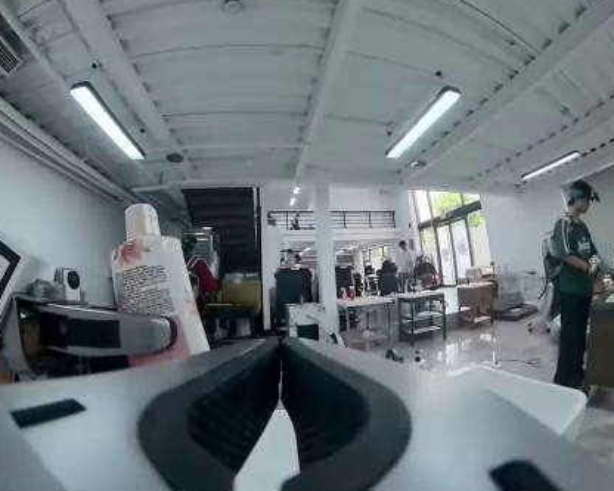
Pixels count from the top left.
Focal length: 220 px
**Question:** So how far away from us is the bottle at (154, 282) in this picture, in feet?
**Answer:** 0.5 ft

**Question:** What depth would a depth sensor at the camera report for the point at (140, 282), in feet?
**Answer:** 0.5 ft

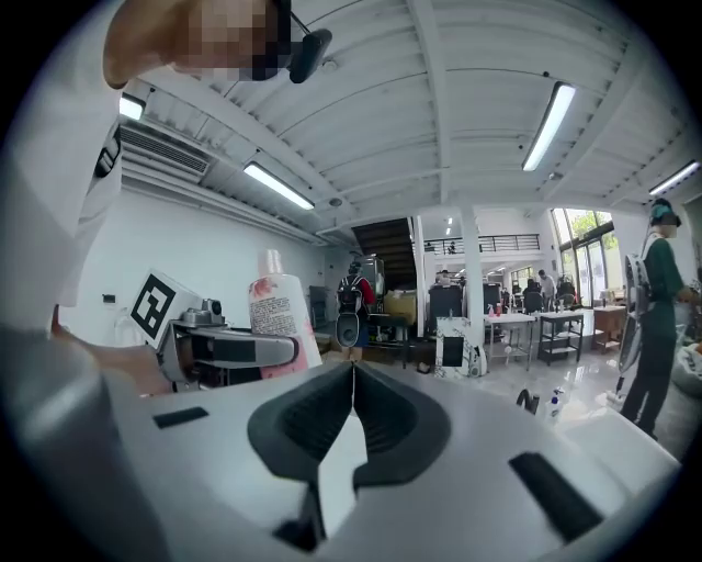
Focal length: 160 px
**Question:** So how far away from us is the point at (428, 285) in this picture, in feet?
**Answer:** 12.3 ft

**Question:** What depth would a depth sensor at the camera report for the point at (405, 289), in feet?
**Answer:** 12.4 ft

